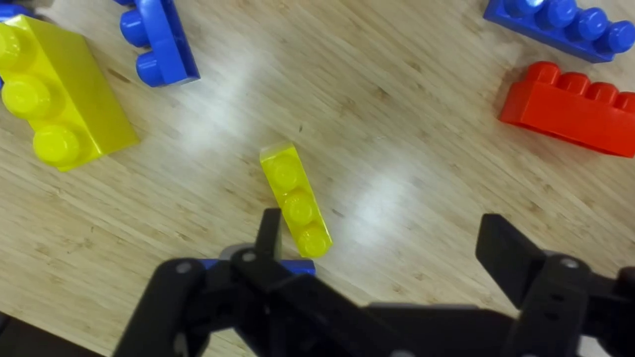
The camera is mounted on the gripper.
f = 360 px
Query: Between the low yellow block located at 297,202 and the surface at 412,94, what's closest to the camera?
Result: The low yellow block located at 297,202, it seems.
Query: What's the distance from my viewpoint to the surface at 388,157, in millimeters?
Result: It's about 345 millimeters away.
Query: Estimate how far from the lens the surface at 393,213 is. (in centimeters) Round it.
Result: Its depth is about 36 centimeters.
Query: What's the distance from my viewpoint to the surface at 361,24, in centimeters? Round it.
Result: It's about 32 centimeters away.
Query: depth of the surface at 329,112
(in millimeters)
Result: Roughly 328 millimeters from the viewpoint.
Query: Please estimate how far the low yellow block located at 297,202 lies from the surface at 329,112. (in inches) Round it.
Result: Looks like 4 inches.
